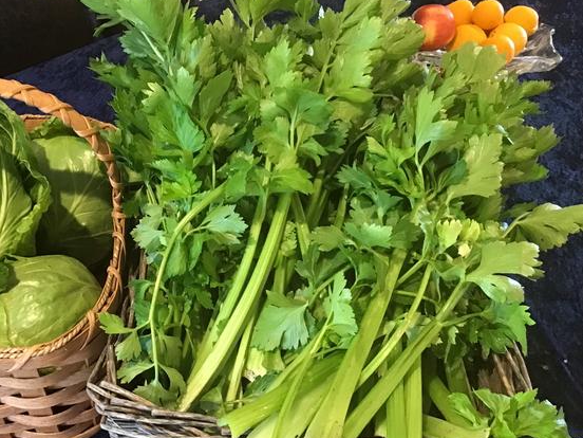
What depth does the camera see the celery stalk at (342, 391) at?

1.027m.

Depth to the woven basket rim at (131, 400), please.

1.030m.

Give me the range from the camera to point (205, 111).

1.102m.

Measure how far the woven basket rim at (131, 400) and the celery stalk at (342, 391) are from each other.

0.199m.

Please tell me the depth of point (297, 423) as seen from the camera.

1.018m.

Quick one: depth of point (48, 296)?

1.146m.

i need the depth for point (165, 422)

1.017m.

